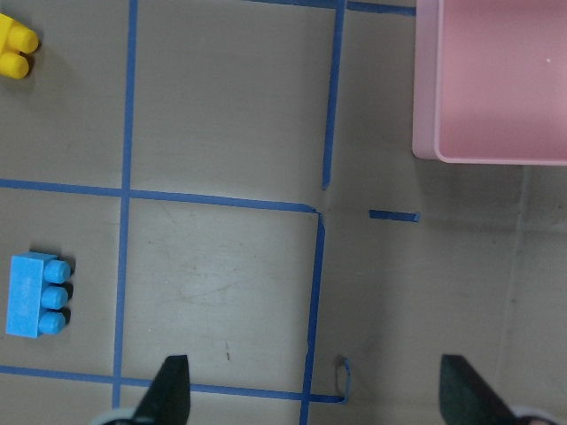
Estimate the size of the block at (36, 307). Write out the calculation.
Physical size ≈ 10.0 cm
Opposite edges: (33, 337), (42, 253)
Apparent size = √((42 - 33)² + (337 - 253)²) = 84 px
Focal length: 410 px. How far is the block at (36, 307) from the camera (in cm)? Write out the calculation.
Depth = focal length · physical size / apparent size = 410 · 10.0 / 84 = 48.8 cm
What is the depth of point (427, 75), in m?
0.425
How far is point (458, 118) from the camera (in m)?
0.485
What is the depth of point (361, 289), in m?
0.509
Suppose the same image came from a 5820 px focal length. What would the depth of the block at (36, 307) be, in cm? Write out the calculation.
Depth = focal length · physical size / apparent size = 5820 · 10.0 / 84 = 692.9 cm
